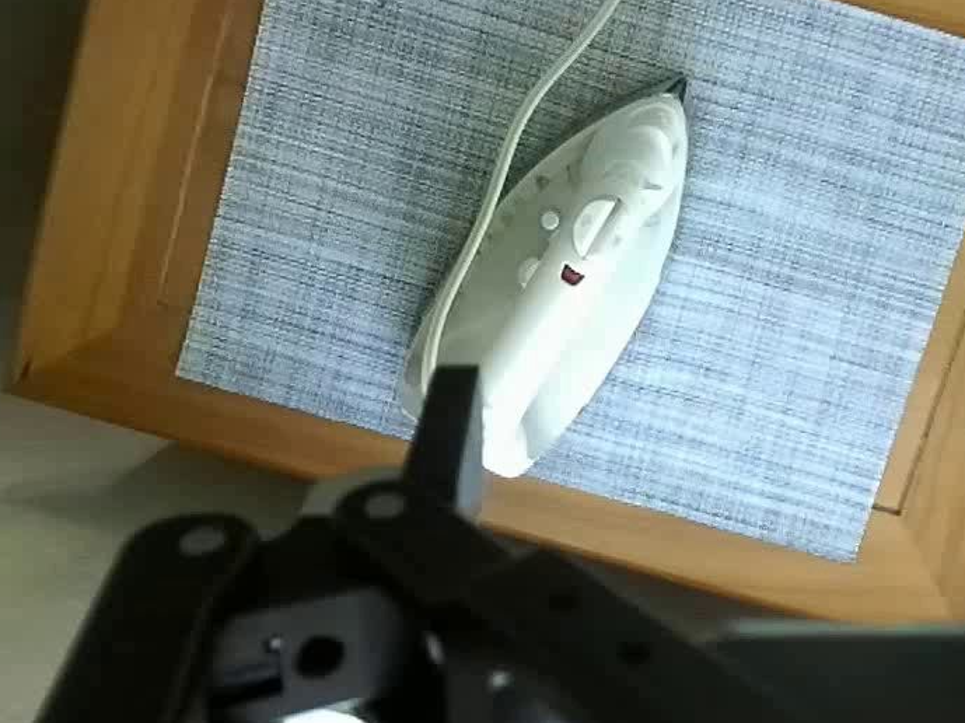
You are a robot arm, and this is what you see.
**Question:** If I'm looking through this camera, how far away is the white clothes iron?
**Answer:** Looks like 51.4 centimetres.

